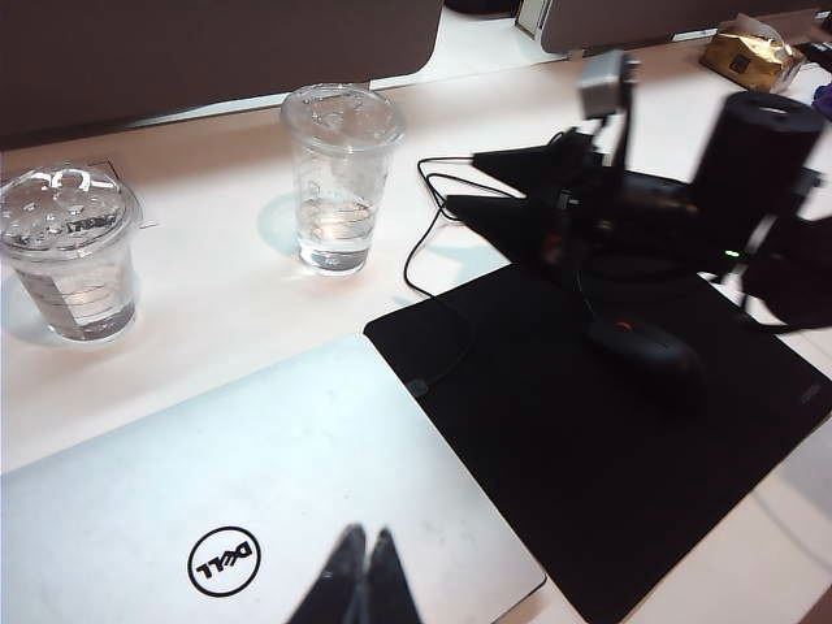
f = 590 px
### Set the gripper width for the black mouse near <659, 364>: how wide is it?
5.5 centimetres.

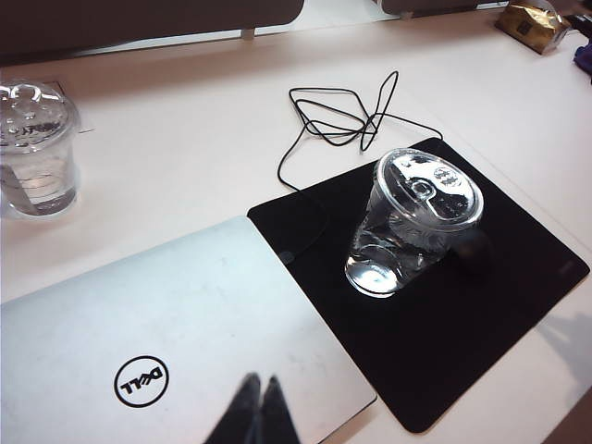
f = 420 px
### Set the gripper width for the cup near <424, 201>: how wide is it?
8.2 centimetres.

